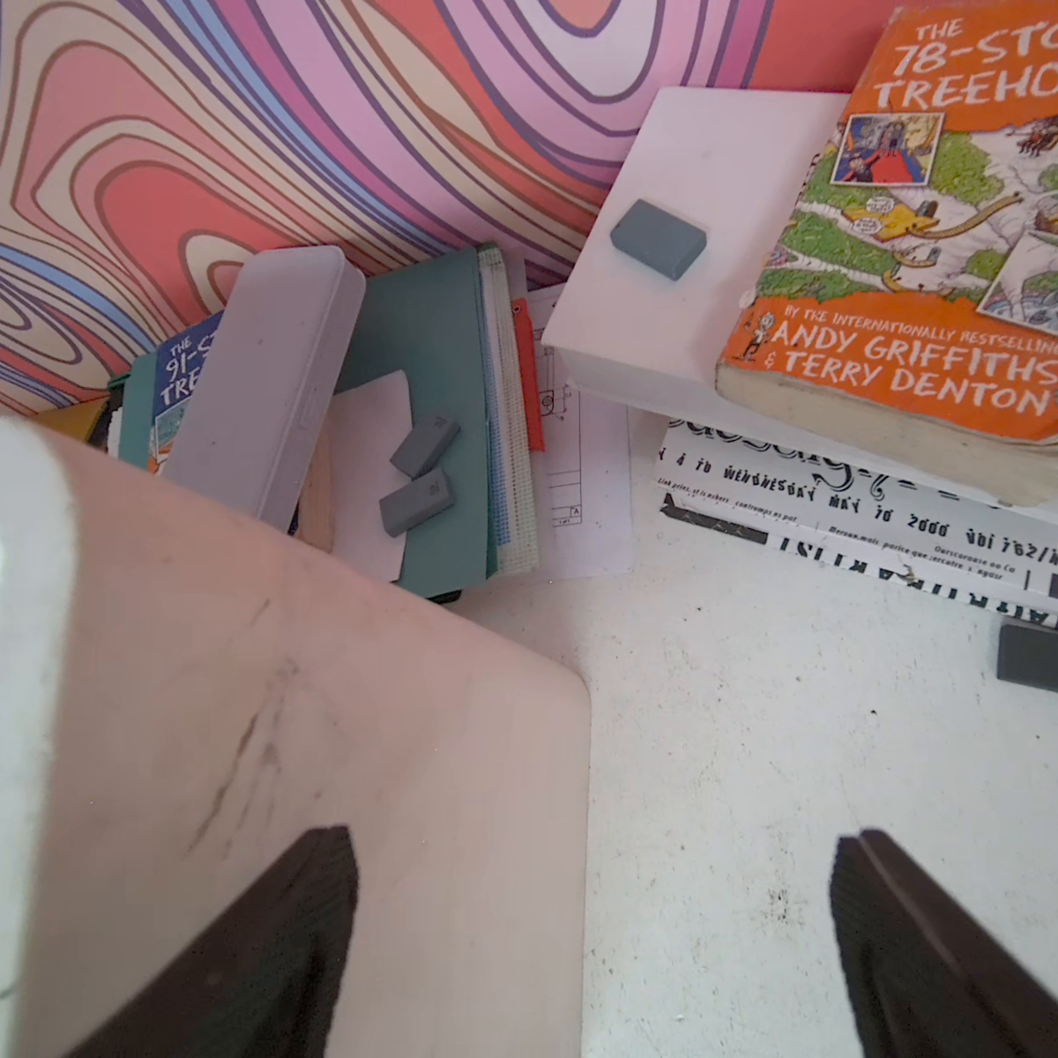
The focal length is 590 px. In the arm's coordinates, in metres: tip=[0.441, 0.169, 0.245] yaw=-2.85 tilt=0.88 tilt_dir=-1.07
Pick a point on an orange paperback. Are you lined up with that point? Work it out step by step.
Orange paperback: at (947, 288)
Spot straight below the gripper: (715, 813)
Gap right in the picture ≈ 0.107 m
Gap up in the picture ≈ 0.176 m
Picture right, in the arm's axes = (cos(yaw), sin(yaw)) = (cos(-2.85), sin(-2.85)) = (-0.958, -0.287)
Picture up, in the arm's axes = (-sin(yaw), cos(yaw)) = (0.287, -0.958)
Move = gap right × picture right + gap up × picture up = 0.107 × (-0.958, -0.287) + 0.176 × (0.287, -0.958) = (-0.052, -0.199) m
New position = tip + move = (0.441, 0.169) + (-0.052, -0.199) = (0.389, -0.030) m
Length of the move = √((-0.052)² + (-0.199)²) = 0.206 m
Lined up (within 0.02 m)? 0.206 ≥ 0.02, so no
